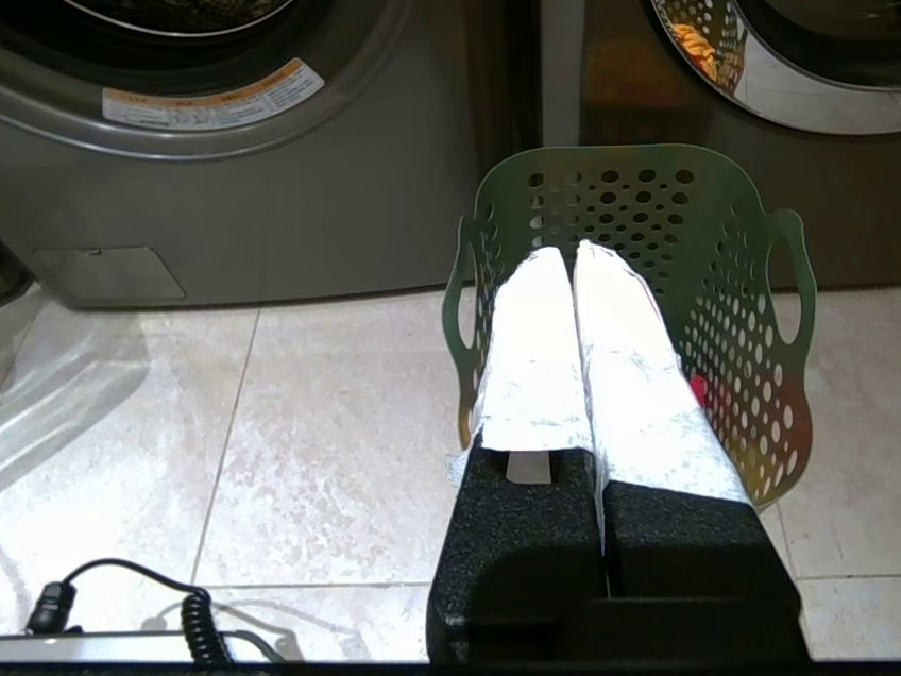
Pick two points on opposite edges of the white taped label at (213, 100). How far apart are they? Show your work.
Actual size ≈ 25.0 cm
Endpoints: (106, 117), (323, 83)
Size in the image = √((323 - 106)² + (117 - 83)²) = 220 px
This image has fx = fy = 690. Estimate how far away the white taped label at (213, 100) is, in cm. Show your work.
Depth = focal length × actual size / size in the image = 690 × 25.0 / 220 = 78.4 cm
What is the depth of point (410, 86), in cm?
74.4
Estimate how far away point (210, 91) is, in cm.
76.3
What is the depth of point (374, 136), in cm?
78.9
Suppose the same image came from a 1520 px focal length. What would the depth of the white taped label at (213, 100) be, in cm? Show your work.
Depth = focal length × actual size / size in the image = 1520 × 25.0 / 220 = 172.7 cm
